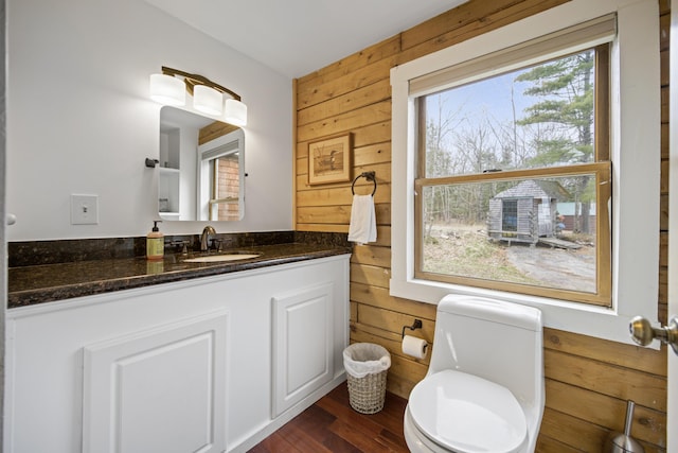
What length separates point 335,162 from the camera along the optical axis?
201 cm

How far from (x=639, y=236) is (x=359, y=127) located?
1.47 metres

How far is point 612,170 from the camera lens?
117 cm

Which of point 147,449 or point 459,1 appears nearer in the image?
point 147,449

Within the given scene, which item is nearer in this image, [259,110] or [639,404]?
[639,404]

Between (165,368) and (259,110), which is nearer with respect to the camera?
(165,368)

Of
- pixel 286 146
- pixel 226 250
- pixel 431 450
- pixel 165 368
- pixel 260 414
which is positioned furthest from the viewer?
pixel 286 146

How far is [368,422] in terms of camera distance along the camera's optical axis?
5.07 feet

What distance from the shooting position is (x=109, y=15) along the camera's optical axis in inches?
54.7

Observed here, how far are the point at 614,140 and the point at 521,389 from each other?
3.50ft

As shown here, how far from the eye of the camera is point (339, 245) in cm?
202

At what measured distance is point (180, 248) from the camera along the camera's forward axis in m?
1.65

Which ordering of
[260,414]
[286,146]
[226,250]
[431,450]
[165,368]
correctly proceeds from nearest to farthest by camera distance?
[431,450] → [165,368] → [260,414] → [226,250] → [286,146]

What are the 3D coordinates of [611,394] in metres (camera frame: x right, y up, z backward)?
(1.10, -0.68, -1.14)

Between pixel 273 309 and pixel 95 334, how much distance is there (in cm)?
71

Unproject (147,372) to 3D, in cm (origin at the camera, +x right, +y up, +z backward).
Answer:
(-69, -53, -102)

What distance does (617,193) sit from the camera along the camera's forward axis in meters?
1.12

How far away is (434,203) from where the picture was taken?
1692 millimetres

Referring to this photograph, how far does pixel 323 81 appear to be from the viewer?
211 centimetres

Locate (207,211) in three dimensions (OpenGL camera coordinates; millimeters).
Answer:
(-826, 93, -1771)

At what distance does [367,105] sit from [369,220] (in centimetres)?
77

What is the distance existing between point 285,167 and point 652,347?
7.21 ft

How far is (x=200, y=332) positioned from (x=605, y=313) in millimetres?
1640
